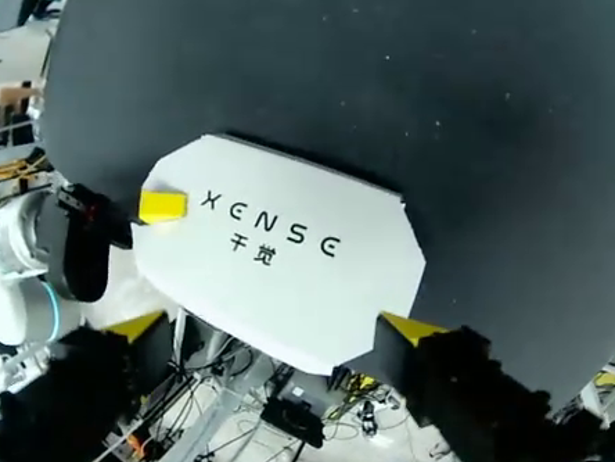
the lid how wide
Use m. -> 0.161 m, roughly.
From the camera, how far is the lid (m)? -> Looks like 0.226 m.
